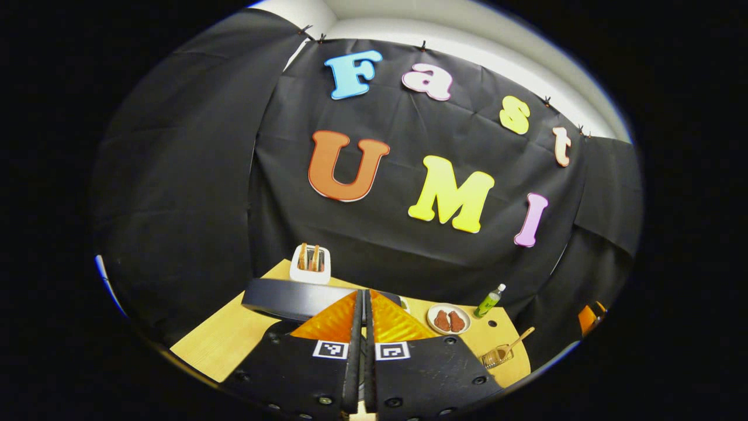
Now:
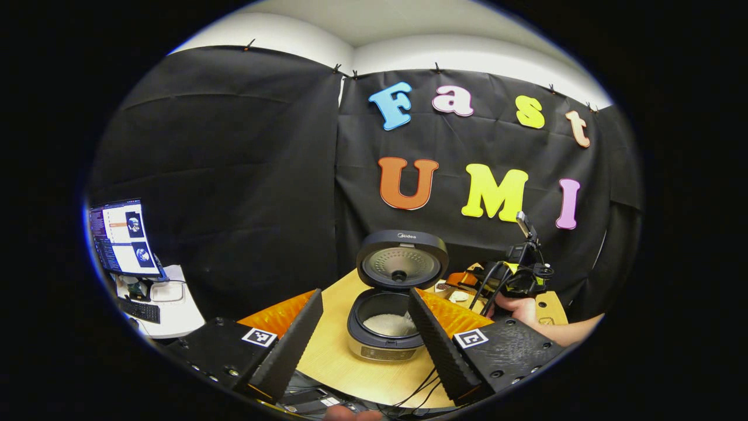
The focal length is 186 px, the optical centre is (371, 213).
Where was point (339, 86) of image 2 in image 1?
[297, 47]
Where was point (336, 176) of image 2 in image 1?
[257, 148]
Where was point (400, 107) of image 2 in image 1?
[360, 75]
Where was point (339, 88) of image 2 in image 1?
[296, 49]
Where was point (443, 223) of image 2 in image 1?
[384, 222]
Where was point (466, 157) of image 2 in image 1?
[426, 147]
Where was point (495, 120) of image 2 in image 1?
[473, 112]
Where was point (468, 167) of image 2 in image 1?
[427, 159]
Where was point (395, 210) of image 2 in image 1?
[325, 200]
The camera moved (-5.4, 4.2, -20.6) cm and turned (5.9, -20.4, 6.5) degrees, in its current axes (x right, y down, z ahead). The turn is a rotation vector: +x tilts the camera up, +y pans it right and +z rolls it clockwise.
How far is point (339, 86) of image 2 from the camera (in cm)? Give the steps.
Match in image 1: (297, 47)
Lens distortion: too large to triangulate
Depth ≈ 87.6 cm
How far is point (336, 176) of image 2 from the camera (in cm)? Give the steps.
Match in image 1: (257, 148)
Lens distortion: too large to triangulate
Depth ≈ 102.2 cm
